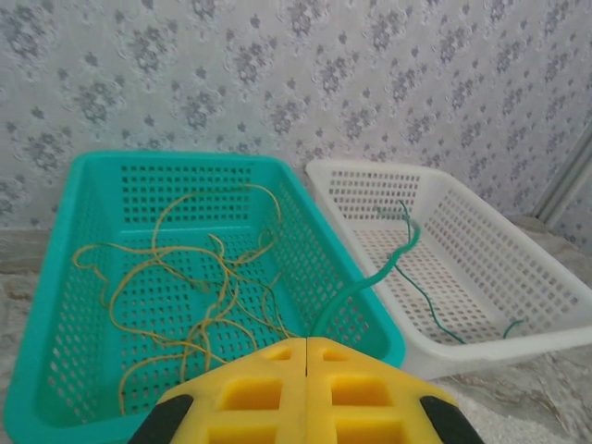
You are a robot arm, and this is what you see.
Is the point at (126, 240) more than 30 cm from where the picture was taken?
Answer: Yep.
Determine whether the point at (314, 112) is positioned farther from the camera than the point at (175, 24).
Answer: Yep.
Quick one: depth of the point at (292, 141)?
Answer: Somewhere near 52.7 cm.
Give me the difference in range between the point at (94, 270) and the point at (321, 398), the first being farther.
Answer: The point at (94, 270) is 29.7 cm farther back.
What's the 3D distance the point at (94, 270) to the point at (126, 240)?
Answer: The distance is about 11.0 cm.
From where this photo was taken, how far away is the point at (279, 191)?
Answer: Estimated at 49.8 cm.
